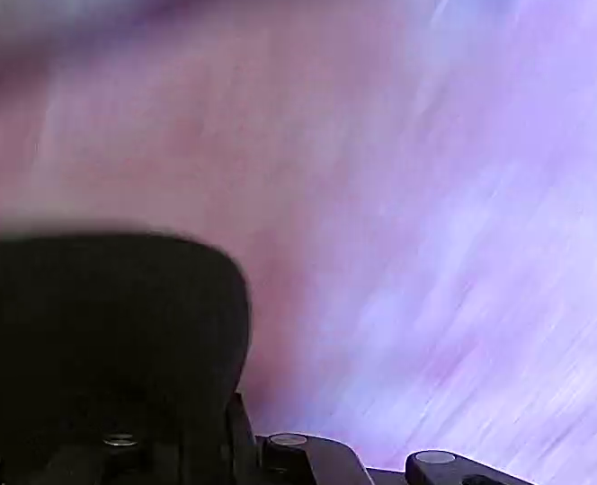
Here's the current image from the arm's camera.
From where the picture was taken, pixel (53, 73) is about 0.361 metres away.
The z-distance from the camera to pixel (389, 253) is 0.261 metres.
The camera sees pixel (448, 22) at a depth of 0.357 metres.
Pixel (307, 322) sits 0.245 metres from the camera.
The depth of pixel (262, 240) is 0.272 metres.
